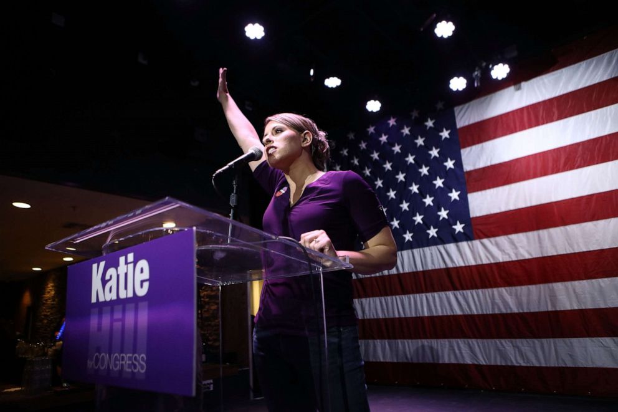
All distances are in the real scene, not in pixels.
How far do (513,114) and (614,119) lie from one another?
0.92 meters

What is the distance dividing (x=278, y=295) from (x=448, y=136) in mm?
4377

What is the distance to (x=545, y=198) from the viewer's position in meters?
4.11

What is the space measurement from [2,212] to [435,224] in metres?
5.60

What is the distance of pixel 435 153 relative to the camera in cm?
493

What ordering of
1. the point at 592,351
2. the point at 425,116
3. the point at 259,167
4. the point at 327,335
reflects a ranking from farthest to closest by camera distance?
the point at 425,116 > the point at 592,351 > the point at 259,167 > the point at 327,335

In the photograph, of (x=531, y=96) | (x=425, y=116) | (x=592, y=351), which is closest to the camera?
(x=592, y=351)

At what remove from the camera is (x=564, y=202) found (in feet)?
13.1

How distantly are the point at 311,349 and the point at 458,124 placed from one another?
4.52 meters

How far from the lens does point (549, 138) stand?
4145 mm

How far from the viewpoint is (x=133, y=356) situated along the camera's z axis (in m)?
0.73

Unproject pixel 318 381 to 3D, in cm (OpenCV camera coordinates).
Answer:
(2, 38, 87)

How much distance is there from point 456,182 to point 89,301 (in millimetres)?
4435

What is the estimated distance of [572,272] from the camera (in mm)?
3855

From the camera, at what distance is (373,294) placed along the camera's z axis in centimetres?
514

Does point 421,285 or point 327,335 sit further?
point 421,285

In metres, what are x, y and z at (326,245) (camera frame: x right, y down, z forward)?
(0.04, 0.09, 0.89)

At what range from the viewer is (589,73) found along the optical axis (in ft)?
13.2

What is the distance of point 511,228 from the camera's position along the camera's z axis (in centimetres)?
426

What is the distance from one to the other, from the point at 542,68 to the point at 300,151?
4129 millimetres

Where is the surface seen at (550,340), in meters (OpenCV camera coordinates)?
(2.33, 1.30, 3.88)

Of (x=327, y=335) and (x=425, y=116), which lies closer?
(x=327, y=335)

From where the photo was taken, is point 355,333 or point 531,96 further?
point 531,96
